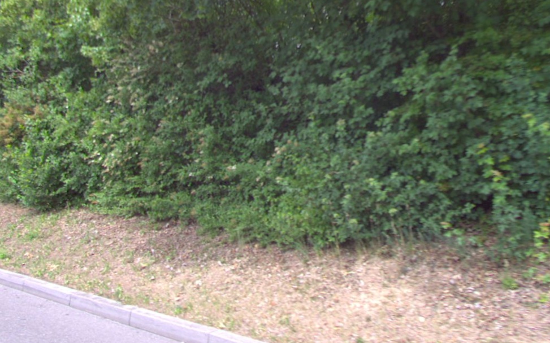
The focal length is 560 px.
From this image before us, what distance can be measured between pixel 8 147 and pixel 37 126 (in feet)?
4.46

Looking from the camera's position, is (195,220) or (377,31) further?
(195,220)

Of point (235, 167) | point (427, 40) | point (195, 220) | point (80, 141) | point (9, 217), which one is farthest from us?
point (9, 217)

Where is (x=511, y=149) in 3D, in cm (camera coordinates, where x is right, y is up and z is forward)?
(231, 22, 565)

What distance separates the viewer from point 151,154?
24.3 ft

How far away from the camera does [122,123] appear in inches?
310

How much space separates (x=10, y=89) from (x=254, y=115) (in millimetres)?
5285

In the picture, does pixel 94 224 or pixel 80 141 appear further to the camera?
pixel 80 141

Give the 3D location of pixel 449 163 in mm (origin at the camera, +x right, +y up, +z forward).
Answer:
(1452, 70, 4817)

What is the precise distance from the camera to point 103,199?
8.19 metres

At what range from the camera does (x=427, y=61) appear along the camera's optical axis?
469 centimetres

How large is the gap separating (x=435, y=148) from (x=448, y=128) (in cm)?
25

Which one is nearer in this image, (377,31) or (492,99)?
(492,99)

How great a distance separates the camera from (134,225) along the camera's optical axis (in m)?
7.57

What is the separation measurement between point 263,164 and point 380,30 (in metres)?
2.24

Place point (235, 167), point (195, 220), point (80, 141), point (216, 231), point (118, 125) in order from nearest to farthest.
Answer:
point (235, 167) → point (216, 231) → point (195, 220) → point (118, 125) → point (80, 141)

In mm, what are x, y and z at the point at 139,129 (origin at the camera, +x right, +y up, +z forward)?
(-1822, 551, 7457)

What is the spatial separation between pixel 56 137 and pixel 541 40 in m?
6.91

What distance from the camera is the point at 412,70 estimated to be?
4.86 m

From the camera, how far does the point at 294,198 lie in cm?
589

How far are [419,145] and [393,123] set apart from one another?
45 centimetres

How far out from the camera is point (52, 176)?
8.67 m

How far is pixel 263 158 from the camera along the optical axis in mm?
6444
